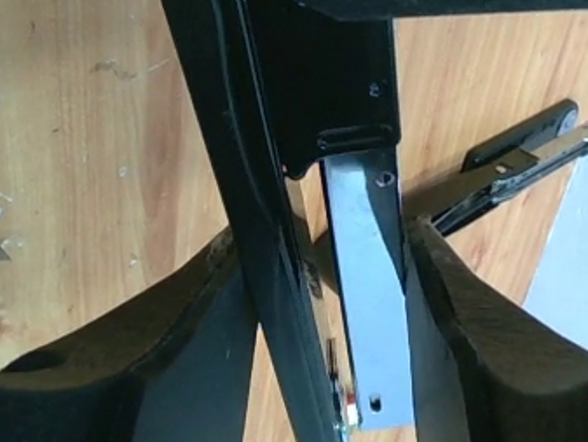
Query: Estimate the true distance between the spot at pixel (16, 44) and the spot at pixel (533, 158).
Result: 338 mm
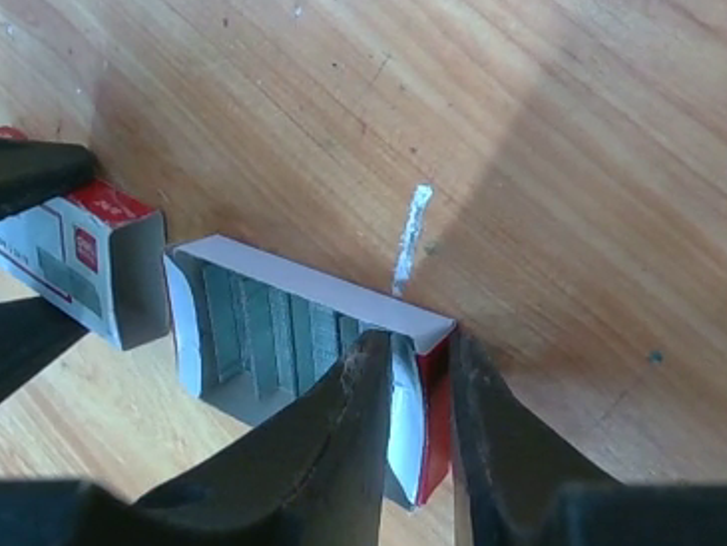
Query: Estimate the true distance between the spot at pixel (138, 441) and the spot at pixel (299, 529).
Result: 205 mm
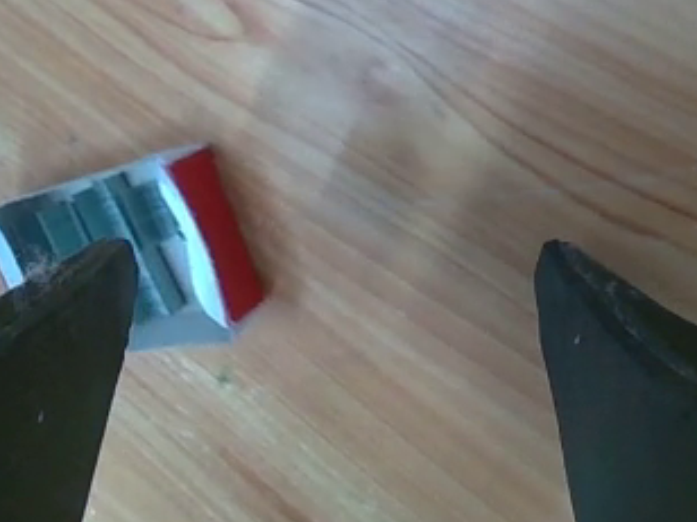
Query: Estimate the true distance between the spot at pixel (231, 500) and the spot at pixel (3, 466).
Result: 134 mm
